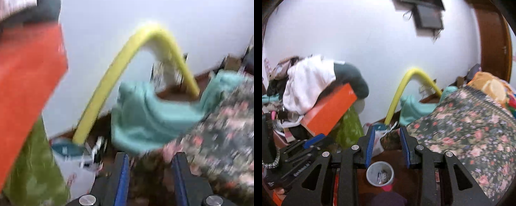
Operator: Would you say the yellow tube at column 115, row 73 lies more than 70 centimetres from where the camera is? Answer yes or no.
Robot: yes
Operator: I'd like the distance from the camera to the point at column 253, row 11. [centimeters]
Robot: 175
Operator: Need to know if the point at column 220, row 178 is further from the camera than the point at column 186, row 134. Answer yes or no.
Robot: no
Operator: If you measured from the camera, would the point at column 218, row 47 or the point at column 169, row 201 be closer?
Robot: point at column 169, row 201
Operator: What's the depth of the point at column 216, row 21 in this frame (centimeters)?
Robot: 142
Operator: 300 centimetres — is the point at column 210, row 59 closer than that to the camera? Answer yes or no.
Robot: yes
